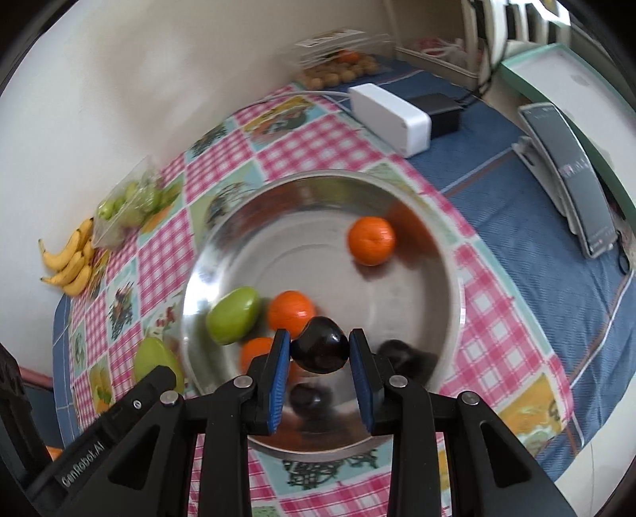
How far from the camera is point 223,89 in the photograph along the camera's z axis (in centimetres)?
34.1

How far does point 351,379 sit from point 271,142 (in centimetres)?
30.1

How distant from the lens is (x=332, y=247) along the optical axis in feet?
0.692

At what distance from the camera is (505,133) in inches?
7.66

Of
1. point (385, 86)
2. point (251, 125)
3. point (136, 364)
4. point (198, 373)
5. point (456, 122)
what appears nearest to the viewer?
point (136, 364)

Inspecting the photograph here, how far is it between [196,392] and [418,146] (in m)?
0.309

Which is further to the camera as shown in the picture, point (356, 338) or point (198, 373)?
point (198, 373)

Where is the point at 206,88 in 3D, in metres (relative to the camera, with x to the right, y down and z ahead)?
(-0.208, -0.347, 0.324)

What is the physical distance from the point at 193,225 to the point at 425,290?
0.282 m

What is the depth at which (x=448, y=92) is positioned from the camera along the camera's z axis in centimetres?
24.6

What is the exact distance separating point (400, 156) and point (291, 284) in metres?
0.174

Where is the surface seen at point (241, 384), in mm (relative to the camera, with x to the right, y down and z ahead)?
(-26, 38, 75)

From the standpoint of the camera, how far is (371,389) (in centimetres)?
7.2

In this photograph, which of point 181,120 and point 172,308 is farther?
point 181,120

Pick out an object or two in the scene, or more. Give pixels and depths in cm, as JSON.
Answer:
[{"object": "black adapter", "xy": [437, 107], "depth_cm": 19.1}, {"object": "white box", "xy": [391, 111], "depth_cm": 19.1}, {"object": "dark plum", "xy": [321, 345], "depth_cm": 11.0}]

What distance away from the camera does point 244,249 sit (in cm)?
23.4

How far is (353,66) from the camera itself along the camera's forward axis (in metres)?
0.306

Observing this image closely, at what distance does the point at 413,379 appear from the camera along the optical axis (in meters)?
0.140
